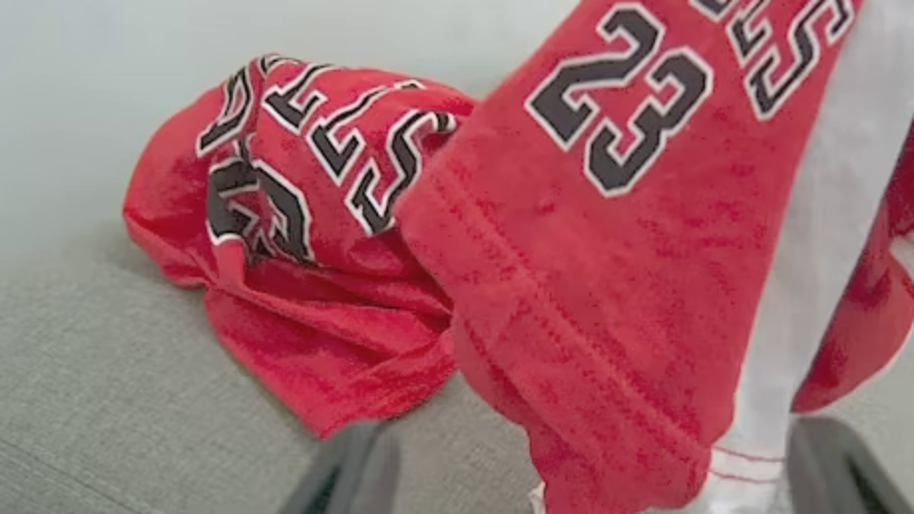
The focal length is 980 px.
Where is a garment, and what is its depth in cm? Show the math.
Position in the image: (273, 182)
Edges: (280, 398), (305, 62)
Apparent size = sqrt((305 - 280)^2 + (398 - 62)^2) = 337 px
Actual size: about 14.4 cm
Depth = focal length * actual size / apparent size = 980 * 14.4 / 337 = 41.9 cm
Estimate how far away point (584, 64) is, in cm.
20.4
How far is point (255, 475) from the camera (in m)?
0.378
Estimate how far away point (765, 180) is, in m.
0.183
